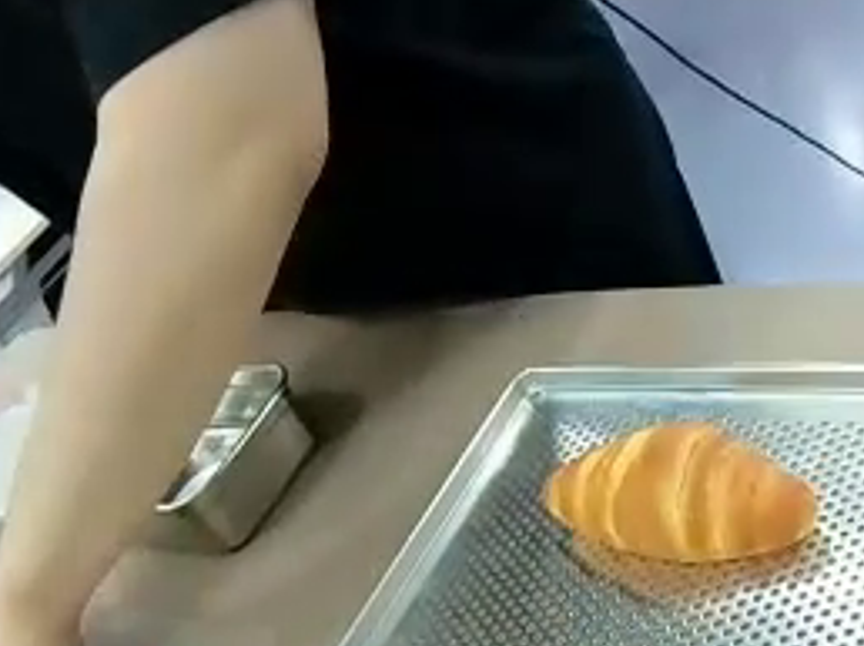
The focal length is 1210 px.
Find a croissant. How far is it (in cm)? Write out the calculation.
Pixel: (681, 493)
Edge pixels: (679, 426), (679, 560)
Apparent size = 560 - 426 = 134 px
Real size ≈ 6.2 cm
Distance = focal length * real size / apparent size = 1210 * 6.2 / 134 = 56.0 cm
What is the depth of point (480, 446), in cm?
69.3
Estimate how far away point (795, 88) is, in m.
2.723
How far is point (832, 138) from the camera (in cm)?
250.2
